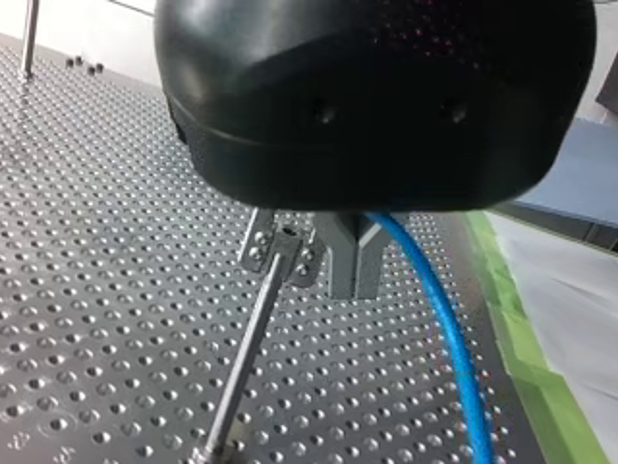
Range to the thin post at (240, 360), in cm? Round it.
25 cm
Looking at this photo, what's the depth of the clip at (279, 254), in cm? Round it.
23 cm
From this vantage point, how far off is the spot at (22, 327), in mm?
313 mm
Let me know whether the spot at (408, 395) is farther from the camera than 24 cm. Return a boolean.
true
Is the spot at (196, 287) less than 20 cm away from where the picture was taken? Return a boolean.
false
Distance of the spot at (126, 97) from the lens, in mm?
753 mm
